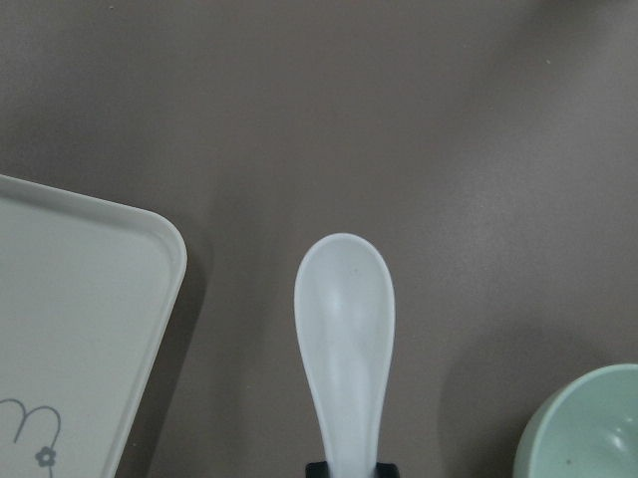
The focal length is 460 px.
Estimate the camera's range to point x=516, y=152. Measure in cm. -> 34.7
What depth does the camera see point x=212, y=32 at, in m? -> 0.358
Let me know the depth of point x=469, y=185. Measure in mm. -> 333
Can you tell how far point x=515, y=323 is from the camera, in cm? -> 30.0
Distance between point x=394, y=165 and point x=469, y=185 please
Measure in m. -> 0.056
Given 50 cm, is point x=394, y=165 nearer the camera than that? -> Yes.
